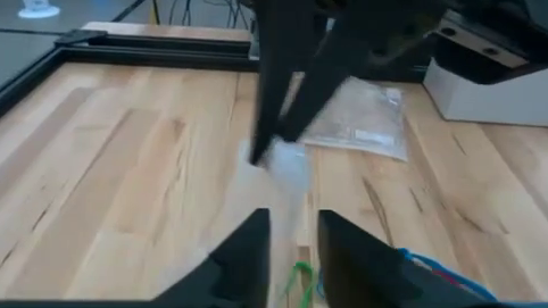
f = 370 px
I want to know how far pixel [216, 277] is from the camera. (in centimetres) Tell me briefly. The z-distance from the camera to pixel [216, 277] is 6.4 cm.
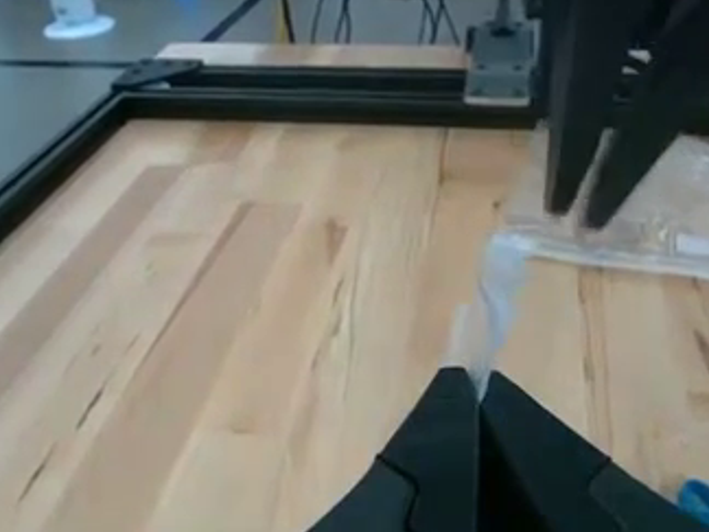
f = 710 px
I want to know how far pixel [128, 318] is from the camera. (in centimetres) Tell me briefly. The z-distance from the camera to pixel [128, 318] is 39.7 cm.
